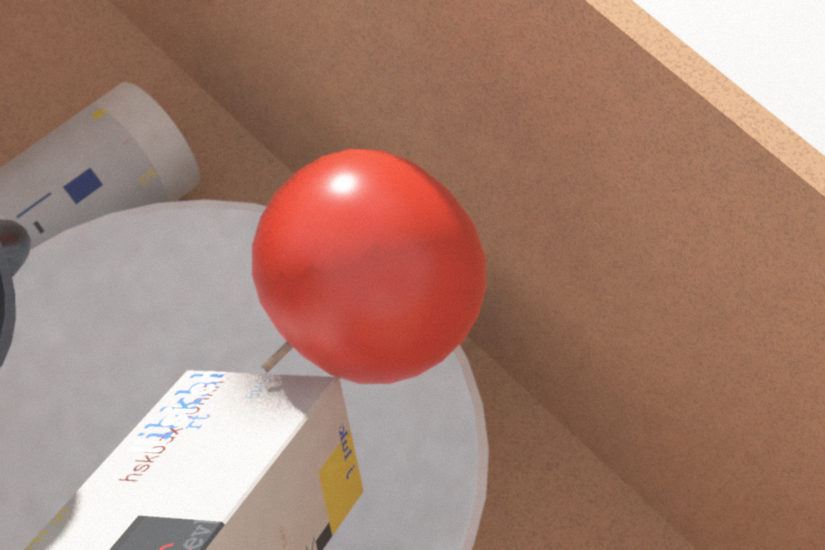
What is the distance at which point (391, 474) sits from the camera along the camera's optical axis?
64.1cm

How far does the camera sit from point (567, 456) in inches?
25.98

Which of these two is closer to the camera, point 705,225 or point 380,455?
point 705,225

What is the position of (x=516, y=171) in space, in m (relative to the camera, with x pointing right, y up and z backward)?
(0.031, 0.031, -0.573)

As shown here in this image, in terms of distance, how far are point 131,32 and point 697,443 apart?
289 mm

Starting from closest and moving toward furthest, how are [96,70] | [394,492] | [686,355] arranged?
[686,355]
[394,492]
[96,70]

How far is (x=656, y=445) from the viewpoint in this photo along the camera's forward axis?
0.618 meters

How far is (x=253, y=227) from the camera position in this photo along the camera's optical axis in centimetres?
64.8

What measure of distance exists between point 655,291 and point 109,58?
0.278 meters

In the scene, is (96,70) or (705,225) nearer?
(705,225)

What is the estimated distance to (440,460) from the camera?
0.627 meters

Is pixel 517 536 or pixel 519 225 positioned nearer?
pixel 519 225

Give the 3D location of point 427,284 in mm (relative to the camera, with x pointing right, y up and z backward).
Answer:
(4, -3, -509)

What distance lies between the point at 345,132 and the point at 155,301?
87 mm

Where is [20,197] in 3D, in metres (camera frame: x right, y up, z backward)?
(-0.133, 0.026, -0.653)

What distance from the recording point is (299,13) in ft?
2.044

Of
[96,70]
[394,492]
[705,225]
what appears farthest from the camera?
[96,70]

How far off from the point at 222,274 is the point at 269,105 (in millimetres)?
70

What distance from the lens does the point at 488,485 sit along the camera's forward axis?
0.654 meters

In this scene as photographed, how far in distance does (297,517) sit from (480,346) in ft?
0.591

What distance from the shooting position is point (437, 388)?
2.073 feet

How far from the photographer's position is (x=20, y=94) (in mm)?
730

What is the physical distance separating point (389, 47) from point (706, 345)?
13.4 cm
